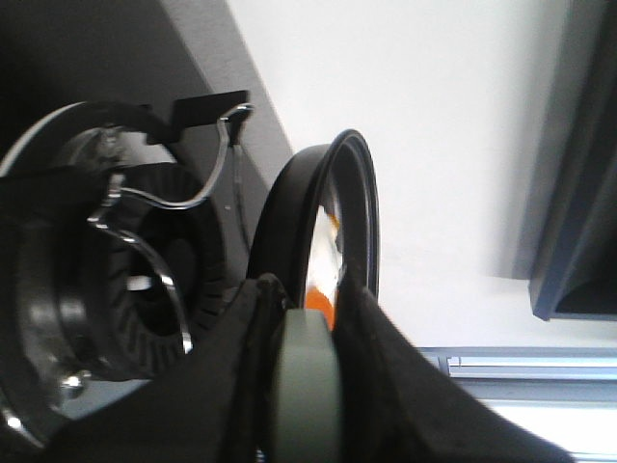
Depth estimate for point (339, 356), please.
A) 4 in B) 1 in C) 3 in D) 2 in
A
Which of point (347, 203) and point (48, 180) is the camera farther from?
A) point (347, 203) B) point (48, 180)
A
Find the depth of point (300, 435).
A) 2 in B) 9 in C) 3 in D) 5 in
C
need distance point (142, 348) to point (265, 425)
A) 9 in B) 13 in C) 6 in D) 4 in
C
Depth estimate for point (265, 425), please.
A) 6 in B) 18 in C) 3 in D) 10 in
C
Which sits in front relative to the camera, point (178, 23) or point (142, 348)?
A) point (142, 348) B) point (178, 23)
A
